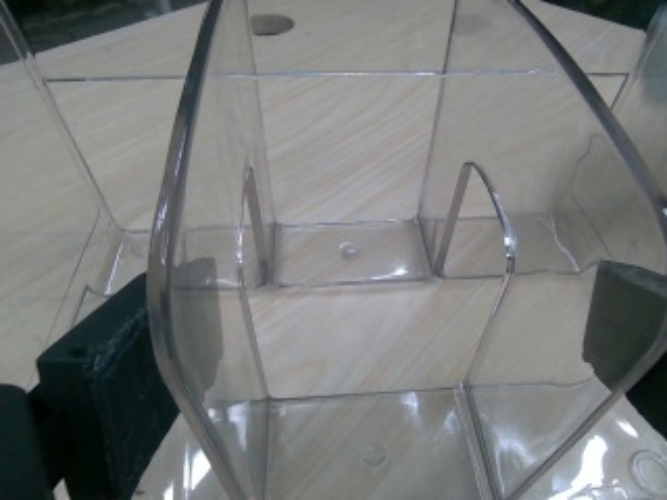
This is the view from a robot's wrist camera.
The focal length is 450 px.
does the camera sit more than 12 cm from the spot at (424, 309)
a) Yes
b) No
a
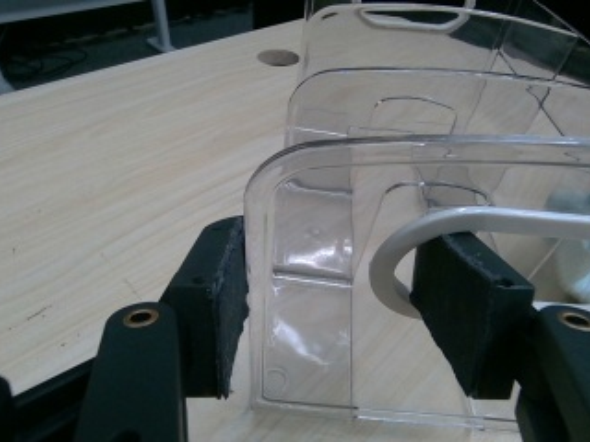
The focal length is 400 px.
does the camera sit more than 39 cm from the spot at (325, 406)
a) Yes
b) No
b
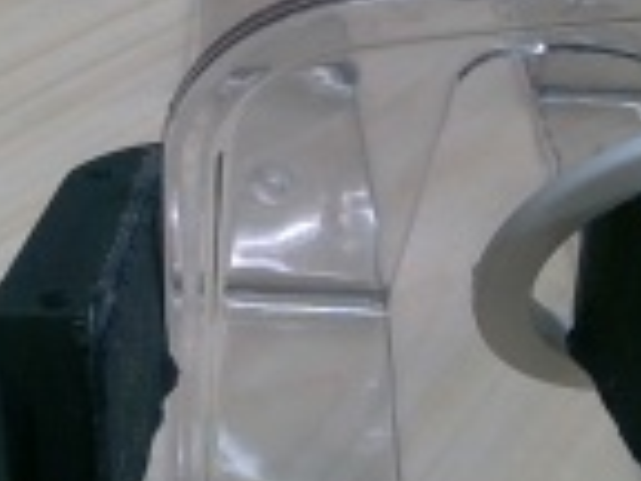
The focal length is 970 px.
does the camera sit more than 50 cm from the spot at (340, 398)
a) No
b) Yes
a
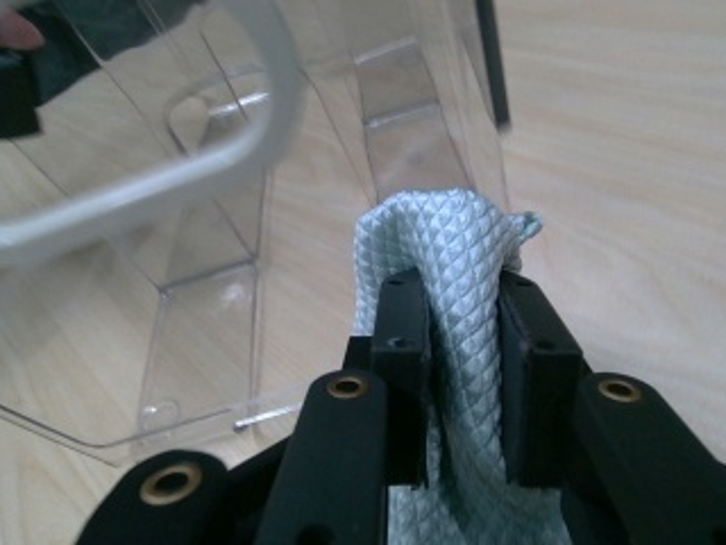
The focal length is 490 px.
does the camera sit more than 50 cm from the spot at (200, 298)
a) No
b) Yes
a
